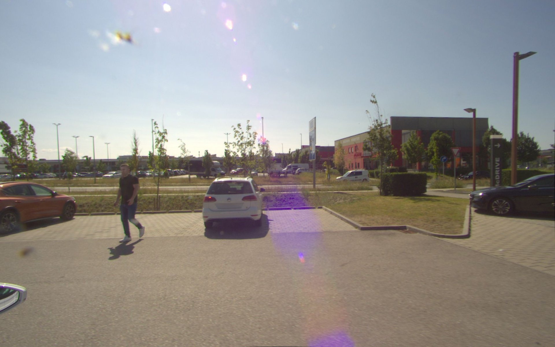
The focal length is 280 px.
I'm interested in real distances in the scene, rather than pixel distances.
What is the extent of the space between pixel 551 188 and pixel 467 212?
2.41 m

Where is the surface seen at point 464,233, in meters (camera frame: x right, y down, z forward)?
(4.59, 1.30, 6.99)

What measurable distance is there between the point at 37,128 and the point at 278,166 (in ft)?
127

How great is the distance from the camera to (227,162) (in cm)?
6625

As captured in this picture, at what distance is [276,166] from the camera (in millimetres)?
46292

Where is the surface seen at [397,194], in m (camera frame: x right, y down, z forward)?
(7.40, 0.94, 17.64)

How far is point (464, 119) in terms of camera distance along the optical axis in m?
61.2

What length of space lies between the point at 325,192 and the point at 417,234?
47.1ft

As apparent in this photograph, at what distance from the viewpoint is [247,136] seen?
666 inches

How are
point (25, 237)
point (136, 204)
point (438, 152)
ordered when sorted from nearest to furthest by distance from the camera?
point (136, 204) < point (25, 237) < point (438, 152)

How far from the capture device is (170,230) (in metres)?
8.33

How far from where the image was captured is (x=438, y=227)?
769cm

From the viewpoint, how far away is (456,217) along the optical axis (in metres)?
9.21

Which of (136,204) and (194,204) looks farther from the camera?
(194,204)

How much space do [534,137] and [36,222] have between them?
7495cm

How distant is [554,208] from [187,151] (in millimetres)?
43766

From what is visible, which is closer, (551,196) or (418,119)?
(551,196)

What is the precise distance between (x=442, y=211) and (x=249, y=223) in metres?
6.85

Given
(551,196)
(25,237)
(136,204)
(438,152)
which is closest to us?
(136,204)

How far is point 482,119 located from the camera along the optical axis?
61899 millimetres

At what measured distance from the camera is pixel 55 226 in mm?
9336

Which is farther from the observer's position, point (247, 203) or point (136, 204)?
point (247, 203)

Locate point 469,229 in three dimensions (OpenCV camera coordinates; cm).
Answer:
(502, 127, 743)
